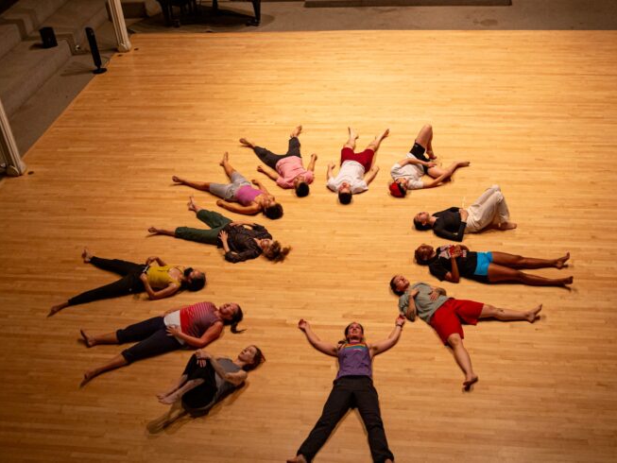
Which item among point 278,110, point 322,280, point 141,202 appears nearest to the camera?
point 322,280

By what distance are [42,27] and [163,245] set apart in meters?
5.34

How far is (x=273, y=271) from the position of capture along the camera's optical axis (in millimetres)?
5684

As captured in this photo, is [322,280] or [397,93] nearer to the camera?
[322,280]

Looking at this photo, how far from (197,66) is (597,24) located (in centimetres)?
573

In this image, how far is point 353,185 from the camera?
21.2 ft

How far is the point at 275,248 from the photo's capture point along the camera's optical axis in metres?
5.74

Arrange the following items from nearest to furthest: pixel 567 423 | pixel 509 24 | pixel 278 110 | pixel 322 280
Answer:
pixel 567 423, pixel 322 280, pixel 278 110, pixel 509 24

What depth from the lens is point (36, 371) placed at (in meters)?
4.93

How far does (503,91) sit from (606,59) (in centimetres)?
166

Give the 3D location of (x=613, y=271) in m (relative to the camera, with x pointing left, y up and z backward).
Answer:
(-2.53, -0.33, -5.47)

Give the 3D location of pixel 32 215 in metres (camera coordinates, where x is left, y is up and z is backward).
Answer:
(2.71, 0.15, -6.48)

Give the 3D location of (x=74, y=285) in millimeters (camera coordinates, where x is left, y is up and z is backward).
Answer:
(2005, -465, -5653)

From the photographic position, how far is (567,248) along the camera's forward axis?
225 inches

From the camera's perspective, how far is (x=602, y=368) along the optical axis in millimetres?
4703

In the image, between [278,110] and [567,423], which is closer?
[567,423]

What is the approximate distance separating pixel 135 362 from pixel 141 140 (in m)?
3.29

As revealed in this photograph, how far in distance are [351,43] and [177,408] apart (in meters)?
6.26

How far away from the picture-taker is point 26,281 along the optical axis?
572 cm

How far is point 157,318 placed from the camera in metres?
5.08

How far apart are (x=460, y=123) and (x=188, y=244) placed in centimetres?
341

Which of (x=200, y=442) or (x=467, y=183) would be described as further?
(x=467, y=183)

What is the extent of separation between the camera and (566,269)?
5.50 m
